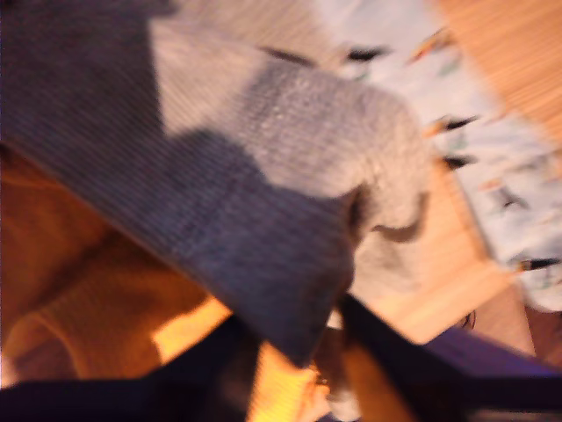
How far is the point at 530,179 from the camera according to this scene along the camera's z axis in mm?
230

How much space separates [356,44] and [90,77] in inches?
4.60

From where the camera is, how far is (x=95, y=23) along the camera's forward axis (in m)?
0.120

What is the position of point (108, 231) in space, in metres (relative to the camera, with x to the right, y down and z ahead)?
(-0.064, 0.006, 0.143)

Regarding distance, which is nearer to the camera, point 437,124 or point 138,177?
point 138,177

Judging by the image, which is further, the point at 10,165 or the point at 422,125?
the point at 422,125

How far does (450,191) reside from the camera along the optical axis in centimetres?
23.3

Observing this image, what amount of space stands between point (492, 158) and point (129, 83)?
0.192 meters

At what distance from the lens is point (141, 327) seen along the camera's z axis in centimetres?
14.1

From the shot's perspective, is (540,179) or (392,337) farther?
(540,179)

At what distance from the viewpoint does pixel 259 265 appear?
10.1 cm

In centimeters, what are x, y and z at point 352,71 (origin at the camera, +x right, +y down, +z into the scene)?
(3.1, -6.7, 18.6)

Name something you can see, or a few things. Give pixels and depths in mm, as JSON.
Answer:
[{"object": "grey sock", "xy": [290, 158], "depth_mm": 112}, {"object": "mustard sock", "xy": [97, 300], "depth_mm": 133}]

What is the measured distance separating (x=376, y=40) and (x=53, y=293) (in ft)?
0.539

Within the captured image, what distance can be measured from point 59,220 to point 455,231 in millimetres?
208

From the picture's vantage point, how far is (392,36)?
0.180 meters

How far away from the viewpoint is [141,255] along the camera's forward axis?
0.144 meters

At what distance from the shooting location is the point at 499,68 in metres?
0.230
